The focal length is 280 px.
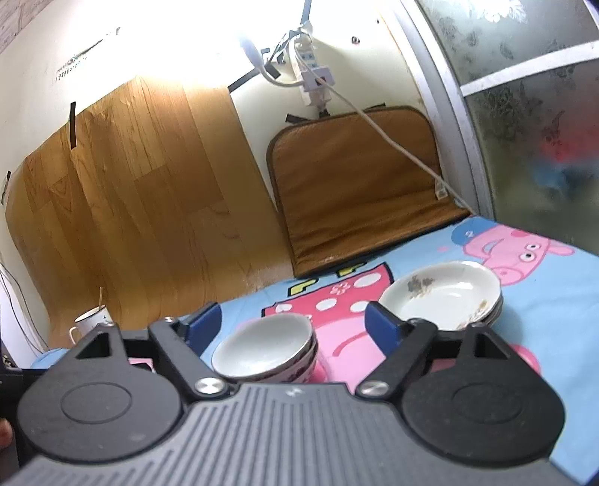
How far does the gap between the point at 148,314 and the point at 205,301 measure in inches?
5.98

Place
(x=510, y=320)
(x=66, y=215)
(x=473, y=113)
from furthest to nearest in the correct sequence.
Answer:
(x=66, y=215) → (x=473, y=113) → (x=510, y=320)

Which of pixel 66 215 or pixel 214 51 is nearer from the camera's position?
pixel 214 51

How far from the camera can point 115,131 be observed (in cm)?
50.0

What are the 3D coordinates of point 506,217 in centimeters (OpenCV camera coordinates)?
(47.2, -5.0, 47.6)

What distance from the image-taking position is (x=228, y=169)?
540 millimetres

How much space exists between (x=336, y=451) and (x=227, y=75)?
61.6 cm

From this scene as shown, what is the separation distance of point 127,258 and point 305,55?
1.916ft

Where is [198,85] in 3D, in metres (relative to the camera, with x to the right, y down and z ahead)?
(-0.193, -0.324, 0.495)

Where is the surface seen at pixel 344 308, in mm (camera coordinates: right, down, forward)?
(65, 84, 330)

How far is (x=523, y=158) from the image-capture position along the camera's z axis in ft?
1.193

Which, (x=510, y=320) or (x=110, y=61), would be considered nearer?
(x=510, y=320)

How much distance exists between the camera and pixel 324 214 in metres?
0.551

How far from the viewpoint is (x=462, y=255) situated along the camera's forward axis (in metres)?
0.322

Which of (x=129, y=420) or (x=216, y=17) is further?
(x=216, y=17)

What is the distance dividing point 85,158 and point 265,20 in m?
0.526

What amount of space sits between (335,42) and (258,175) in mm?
351

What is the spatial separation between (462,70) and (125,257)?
0.841 m

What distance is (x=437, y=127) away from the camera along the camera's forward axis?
1.735 ft

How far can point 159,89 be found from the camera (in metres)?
0.488

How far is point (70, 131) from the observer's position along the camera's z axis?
48.8 centimetres

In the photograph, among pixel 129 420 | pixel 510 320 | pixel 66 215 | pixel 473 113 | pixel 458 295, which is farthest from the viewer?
pixel 66 215

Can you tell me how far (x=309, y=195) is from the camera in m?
0.542
